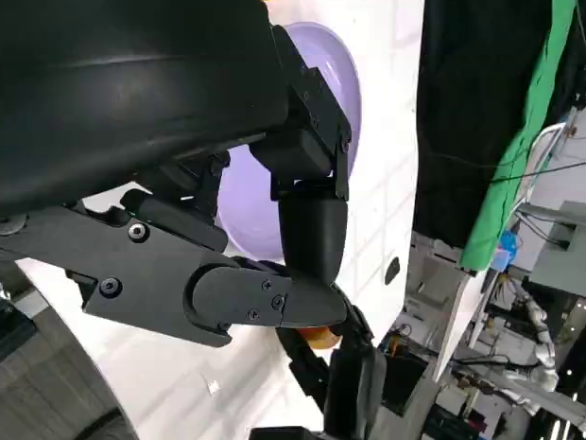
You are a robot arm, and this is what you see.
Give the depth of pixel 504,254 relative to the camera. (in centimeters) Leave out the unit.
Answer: 130.1
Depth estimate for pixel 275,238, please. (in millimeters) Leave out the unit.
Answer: 342
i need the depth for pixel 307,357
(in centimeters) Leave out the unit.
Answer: 36.6
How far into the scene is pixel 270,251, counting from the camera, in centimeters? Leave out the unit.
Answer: 33.5
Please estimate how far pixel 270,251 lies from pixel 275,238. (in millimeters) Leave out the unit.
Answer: 13
